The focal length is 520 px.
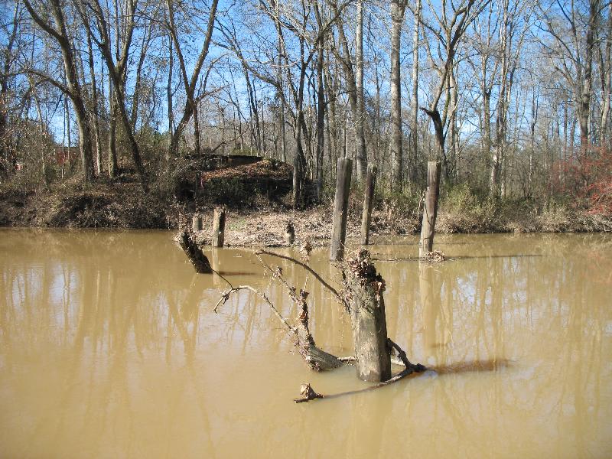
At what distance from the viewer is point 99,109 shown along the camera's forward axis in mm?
21938

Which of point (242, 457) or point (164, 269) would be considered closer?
point (242, 457)

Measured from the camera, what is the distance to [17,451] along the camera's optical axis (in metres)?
3.73

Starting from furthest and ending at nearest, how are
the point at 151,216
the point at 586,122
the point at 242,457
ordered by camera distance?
the point at 586,122 → the point at 151,216 → the point at 242,457

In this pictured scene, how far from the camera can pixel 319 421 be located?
4.25 metres

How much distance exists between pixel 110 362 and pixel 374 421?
2948 millimetres

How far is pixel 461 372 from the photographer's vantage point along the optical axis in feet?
17.4

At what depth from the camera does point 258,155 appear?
2356 cm

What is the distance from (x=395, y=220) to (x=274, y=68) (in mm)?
7625

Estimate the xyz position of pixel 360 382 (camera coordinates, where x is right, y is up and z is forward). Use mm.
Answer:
(522, -1455, 4938)

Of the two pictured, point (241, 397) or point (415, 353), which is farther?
point (415, 353)

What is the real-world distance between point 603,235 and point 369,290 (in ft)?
60.3

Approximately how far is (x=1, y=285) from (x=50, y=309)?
2256mm

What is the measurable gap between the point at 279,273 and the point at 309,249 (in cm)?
105

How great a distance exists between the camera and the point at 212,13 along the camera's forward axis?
2105 centimetres

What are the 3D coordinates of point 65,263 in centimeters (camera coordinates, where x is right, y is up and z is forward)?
(-545, -77, 1173)

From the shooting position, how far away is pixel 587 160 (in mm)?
20859

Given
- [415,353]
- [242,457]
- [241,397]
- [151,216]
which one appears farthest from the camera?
[151,216]

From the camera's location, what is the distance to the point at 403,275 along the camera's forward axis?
10.7 meters

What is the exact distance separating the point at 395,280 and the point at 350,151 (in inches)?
723

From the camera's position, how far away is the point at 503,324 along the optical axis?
7238 mm

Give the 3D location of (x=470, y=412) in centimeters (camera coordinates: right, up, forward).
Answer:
(141, -158, 446)

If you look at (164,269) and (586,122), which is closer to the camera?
(164,269)
